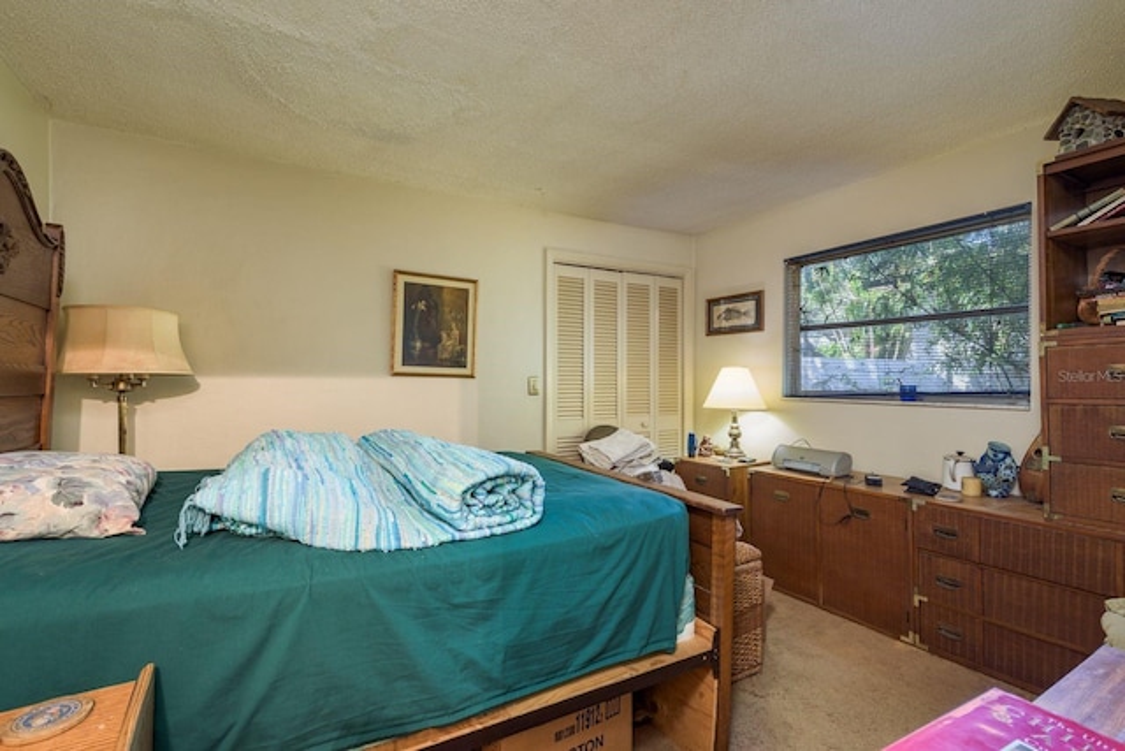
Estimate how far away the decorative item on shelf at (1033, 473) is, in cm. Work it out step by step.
Edges: (1036, 435), (1040, 504)
True span: about 30.2 cm
Apparent span = sqrt((1040 - 1036)^2 + (504 - 435)^2) = 69 px
Focal length: about 500 px
Distance = focal length * true span / apparent span = 500 * 30.2 / 69 = 218.8 cm
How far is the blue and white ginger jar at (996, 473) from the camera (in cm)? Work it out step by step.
Edges: (996, 441), (996, 498)
True span: about 26.1 cm
Apparent span = 498 - 441 = 57 px
Distance = focal length * true span / apparent span = 500 * 26.1 / 57 = 228.9 cm
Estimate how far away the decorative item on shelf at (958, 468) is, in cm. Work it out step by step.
Edges: (959, 450), (959, 491)
True span: about 19.9 cm
Apparent span = 491 - 450 = 41 px
Distance = focal length * true span / apparent span = 500 * 19.9 / 41 = 242.7 cm
